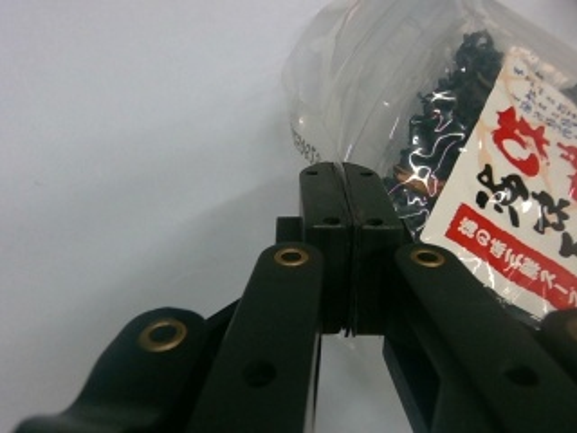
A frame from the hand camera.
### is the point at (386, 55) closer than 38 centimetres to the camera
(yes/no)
Yes

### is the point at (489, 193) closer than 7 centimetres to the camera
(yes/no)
No

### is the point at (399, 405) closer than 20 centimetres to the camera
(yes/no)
Yes

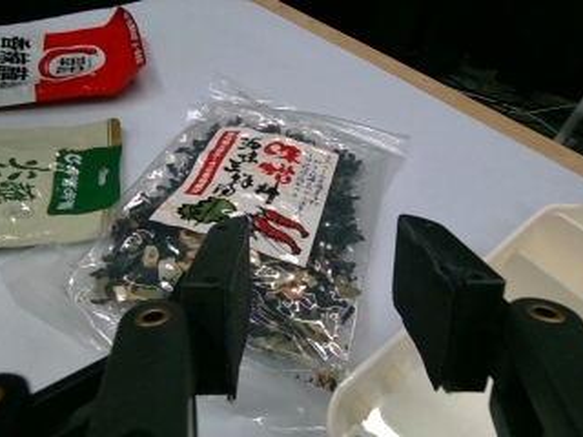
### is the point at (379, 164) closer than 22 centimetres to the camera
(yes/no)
No

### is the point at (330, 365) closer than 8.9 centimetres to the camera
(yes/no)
No

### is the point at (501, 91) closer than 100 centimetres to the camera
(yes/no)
No

